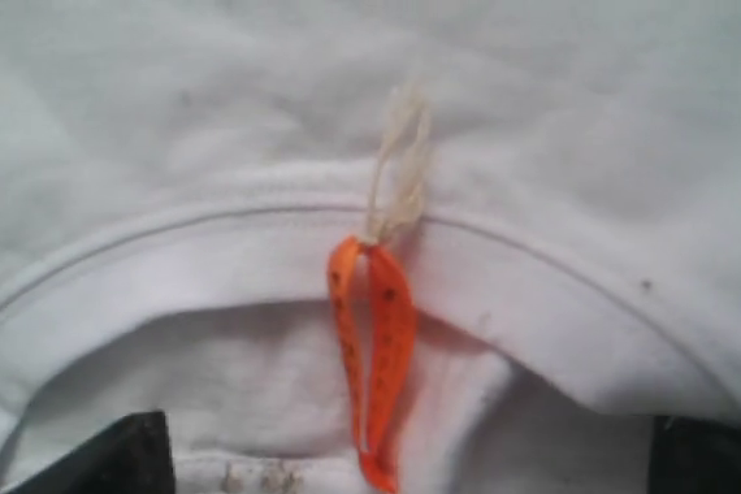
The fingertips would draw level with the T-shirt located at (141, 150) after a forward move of 2.2 centimetres.
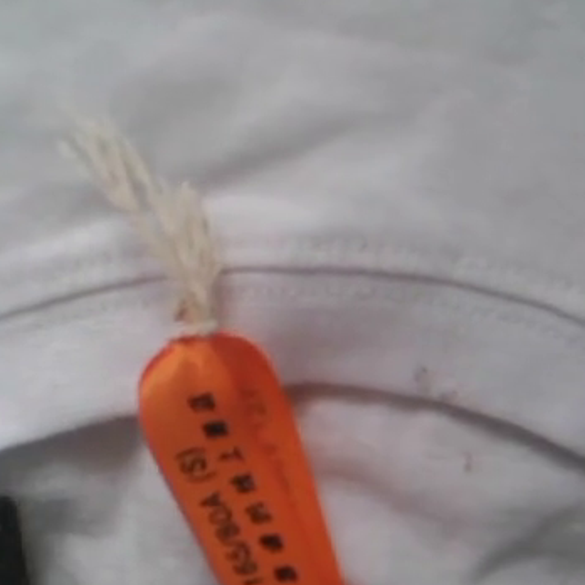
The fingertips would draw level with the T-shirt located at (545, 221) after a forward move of 0.8 centimetres.
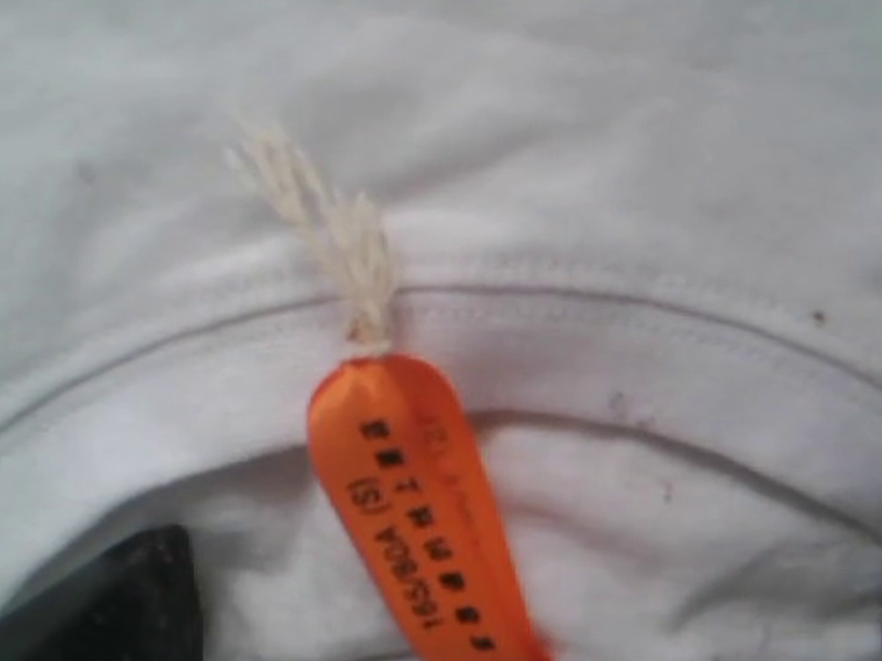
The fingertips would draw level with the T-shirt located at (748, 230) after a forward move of 0.7 centimetres.
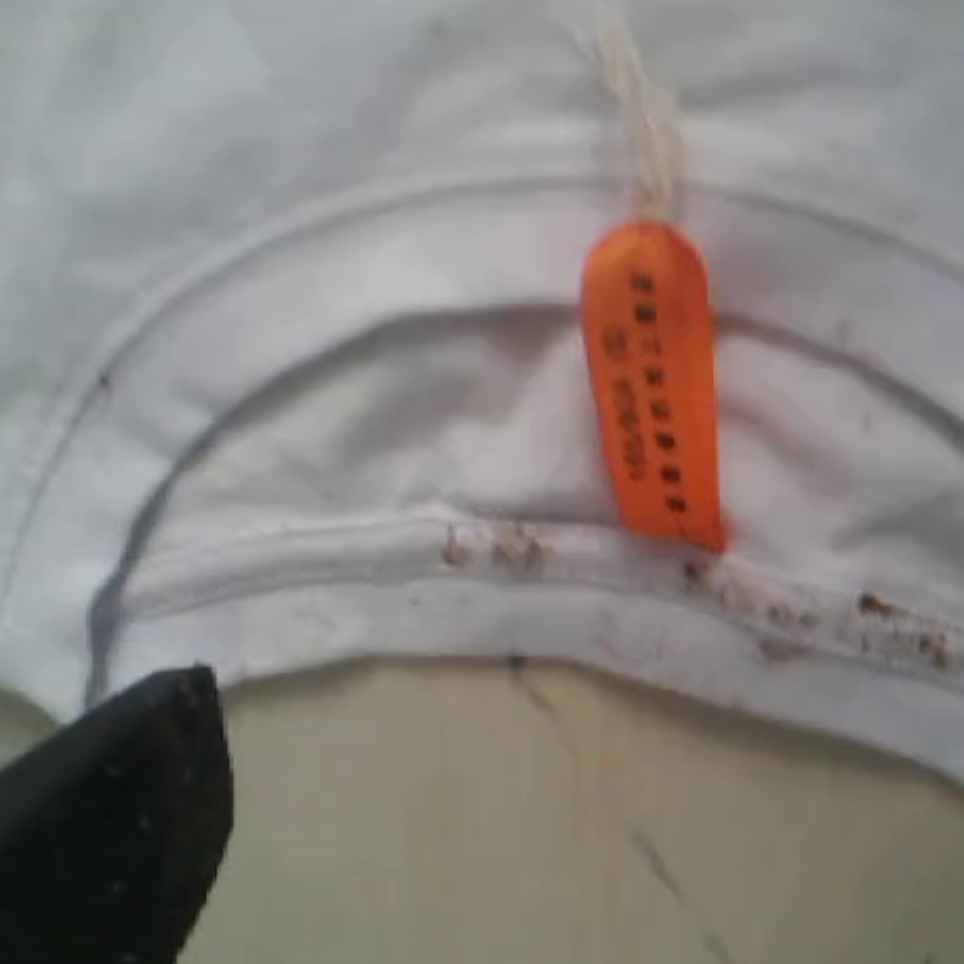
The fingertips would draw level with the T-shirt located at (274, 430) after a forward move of 5.5 centimetres.
